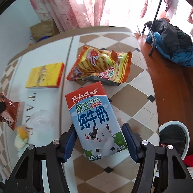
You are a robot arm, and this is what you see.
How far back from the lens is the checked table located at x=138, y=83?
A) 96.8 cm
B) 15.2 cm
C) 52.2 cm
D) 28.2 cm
B

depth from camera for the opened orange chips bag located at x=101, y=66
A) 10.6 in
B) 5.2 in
B

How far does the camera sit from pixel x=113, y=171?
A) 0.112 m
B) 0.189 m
A

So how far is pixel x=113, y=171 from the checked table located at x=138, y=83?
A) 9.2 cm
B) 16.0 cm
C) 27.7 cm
B

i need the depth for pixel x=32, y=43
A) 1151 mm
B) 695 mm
B

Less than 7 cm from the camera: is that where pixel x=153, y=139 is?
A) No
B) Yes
A

